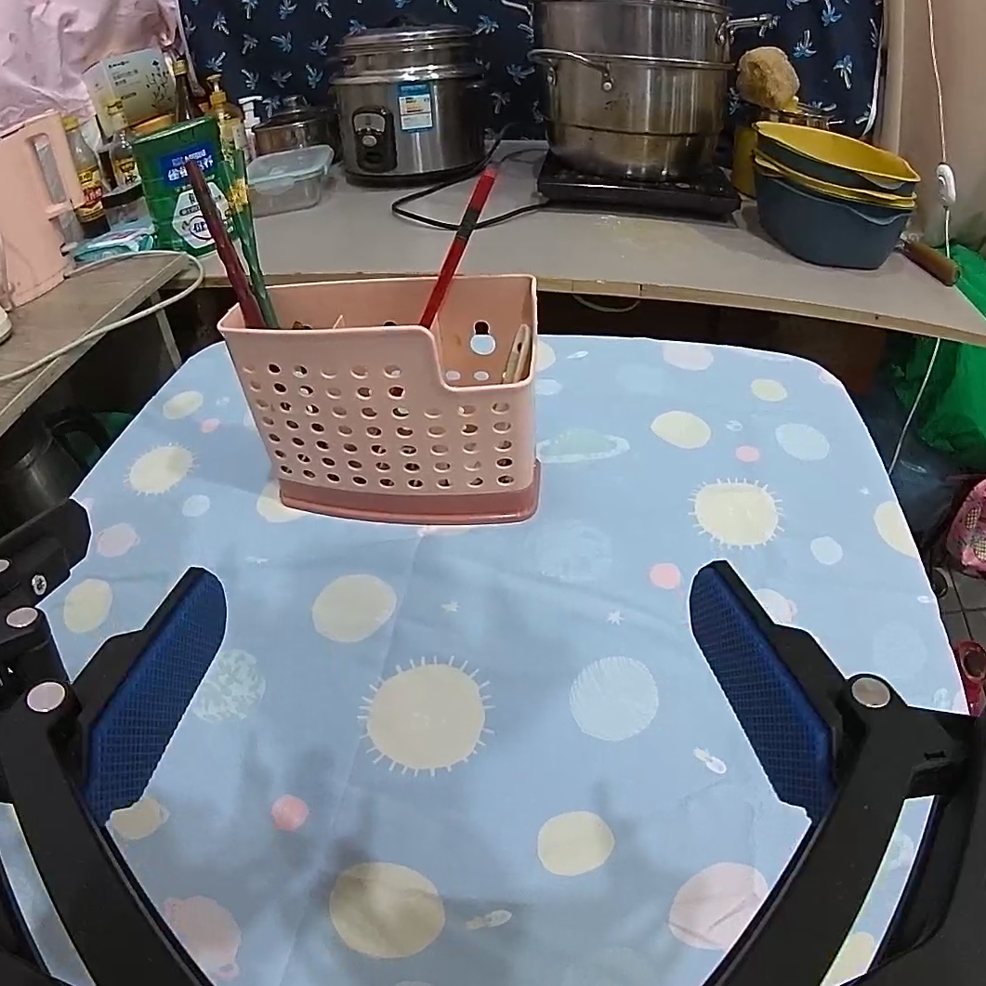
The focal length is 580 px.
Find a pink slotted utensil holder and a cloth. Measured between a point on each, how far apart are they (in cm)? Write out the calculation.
Pink slotted utensil holder: at (380, 420), depth ≈ 33.6 cm
Cloth: at (499, 714), depth ≈ 26.9 cm
Difference across the image ≈ 16.5 cm
Depth difference = 33.6 - 26.9 = 6.7 cm
Straight-line distance = sqrt(difference across the image^2 + depth difference^2) = sqrt(16.5^2 + 6.7^2) = 17.8 cm
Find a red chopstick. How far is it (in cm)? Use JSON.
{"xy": [489, 177], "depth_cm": 29.7}
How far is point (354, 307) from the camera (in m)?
0.365
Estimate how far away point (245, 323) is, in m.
0.355
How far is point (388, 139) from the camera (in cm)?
81.2
